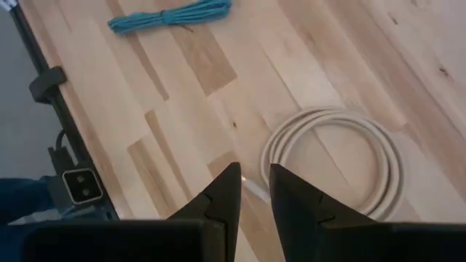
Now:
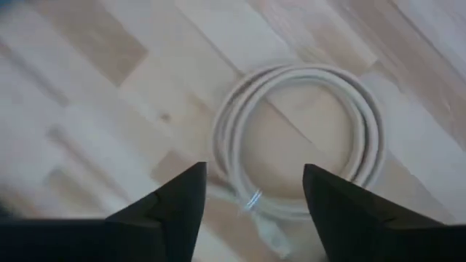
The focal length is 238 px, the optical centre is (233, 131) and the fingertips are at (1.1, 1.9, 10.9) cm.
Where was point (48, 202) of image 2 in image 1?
[123, 165]
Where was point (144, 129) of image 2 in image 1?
[215, 130]
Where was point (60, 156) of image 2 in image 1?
[146, 133]
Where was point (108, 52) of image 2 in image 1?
[208, 70]
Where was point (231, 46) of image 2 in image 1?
[297, 87]
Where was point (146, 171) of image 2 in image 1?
[205, 162]
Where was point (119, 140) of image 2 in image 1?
[193, 134]
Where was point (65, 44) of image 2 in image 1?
[181, 58]
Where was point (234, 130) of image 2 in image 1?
[284, 147]
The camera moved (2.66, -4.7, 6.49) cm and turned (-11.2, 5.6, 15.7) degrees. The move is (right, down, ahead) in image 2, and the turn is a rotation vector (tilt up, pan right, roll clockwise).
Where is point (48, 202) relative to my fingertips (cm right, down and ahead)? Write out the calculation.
Same point in image 1: (123, 165)
Lens distortion: small
Corrected for the turn = (123, 165) rotated by (11.2, -5.6, -15.7) degrees = (104, 152)
Parallax in x = 104 - 48 = 56 px
Pixels from centre = 104 - 233 = -129 px
Depth = (focal length * move right - pixels from centre * move ahead) / parallax = (238 * 2.66 - (-129) * 6.49) / 56 = (633.08 - (-837.21)) / 56 = 1470.29 / 56 = 26.3 cm
Right of the camera ~ -20.8 cm
Down from the camera ~ 7.9 cm
Offset = (right, down, depth) - fingertips = (-20.8, 7.9, 26.3) - (1.1, 1.9, 10.9) = (-21.9, 6.0, 15.4) cm
Would the fingertips close on that exact spot? no
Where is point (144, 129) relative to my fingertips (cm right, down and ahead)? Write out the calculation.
Same point in image 1: (215, 130)
Lens distortion: small
Corrected for the turn = (215, 130) rotated by (11.2, -5.6, -15.7) degrees = (185, 91)
Parallax in x = 185 - 144 = 41 px
Pixels from centre = 185 - 233 = -48 px
Depth = (focal length * move right - pixels from centre * move ahead) / parallax = (238 * 2.66 - (-48) * 6.49) / 41 = (633.08 - (-311.52)) / 41 = 944.6 / 41 = 23.0 cm
Right of the camera = (x - centre x) * depth / focal length = (144 - 233) * 23.0 / 238 = -8.6 cm
Down from the camera = (y - centre y) * depth / focal length = (129 - 131) * 23.0 / 238 = -0.2 cm
Offset = (right, down, depth) - fingertips = (-8.6, -0.2, 23.0) - (1.1, 1.9, 10.9) = (-9.7, -2.1, 12.1) cm
Would the fingertips close on that exact spot? no
